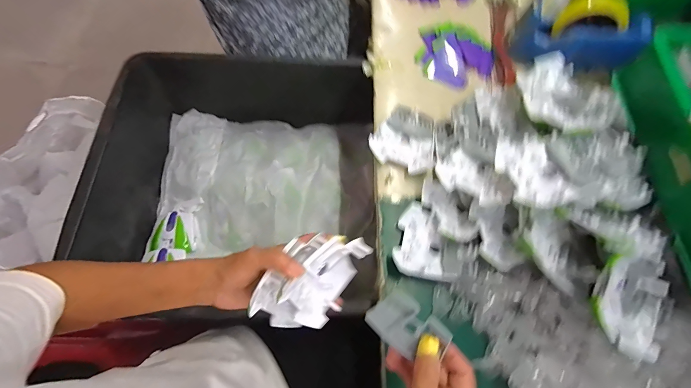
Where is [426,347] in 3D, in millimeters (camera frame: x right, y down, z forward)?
(74, 140, 294)

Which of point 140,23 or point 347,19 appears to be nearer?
point 347,19

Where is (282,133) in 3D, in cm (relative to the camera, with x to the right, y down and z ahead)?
(-15.7, -15.1, 79.7)

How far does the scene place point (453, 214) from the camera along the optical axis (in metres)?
0.469

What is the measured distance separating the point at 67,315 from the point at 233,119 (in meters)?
0.588

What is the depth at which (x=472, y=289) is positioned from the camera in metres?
0.420

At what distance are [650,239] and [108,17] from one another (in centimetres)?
205.0

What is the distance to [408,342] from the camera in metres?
0.305

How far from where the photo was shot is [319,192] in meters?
0.716

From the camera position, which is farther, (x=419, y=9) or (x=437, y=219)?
(x=419, y=9)

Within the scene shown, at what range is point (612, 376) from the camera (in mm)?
354

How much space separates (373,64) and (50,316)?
1.771 ft

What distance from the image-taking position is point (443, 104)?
0.559m

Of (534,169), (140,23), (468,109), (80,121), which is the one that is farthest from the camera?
(140,23)

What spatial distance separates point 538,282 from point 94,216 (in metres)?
0.675

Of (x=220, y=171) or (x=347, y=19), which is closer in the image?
(x=220, y=171)

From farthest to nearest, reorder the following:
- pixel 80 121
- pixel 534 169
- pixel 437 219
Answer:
pixel 80 121, pixel 437 219, pixel 534 169

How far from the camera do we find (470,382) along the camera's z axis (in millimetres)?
289

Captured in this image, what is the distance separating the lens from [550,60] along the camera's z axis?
505 mm

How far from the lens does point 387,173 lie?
498mm

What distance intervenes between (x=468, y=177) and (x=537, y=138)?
0.320 ft

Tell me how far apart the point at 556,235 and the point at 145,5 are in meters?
1.904

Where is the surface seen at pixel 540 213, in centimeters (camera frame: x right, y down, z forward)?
(25.5, 2.6, 42.0)
